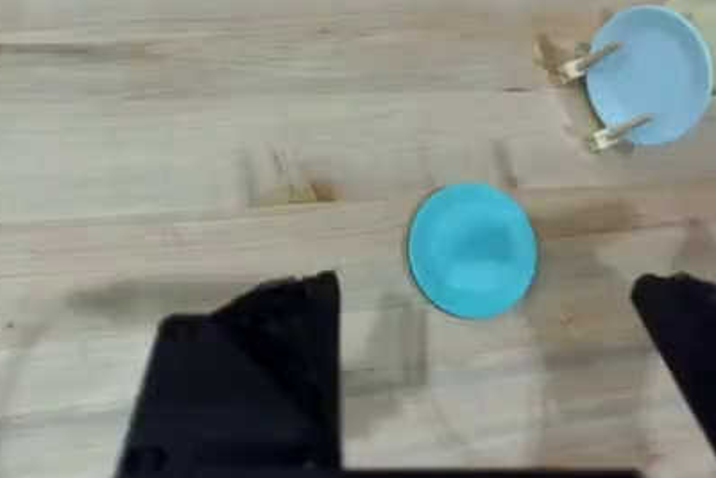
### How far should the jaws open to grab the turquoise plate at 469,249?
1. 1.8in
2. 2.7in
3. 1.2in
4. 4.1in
2. 2.7in

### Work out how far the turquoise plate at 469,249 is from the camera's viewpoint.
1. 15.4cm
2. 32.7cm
2. 32.7cm

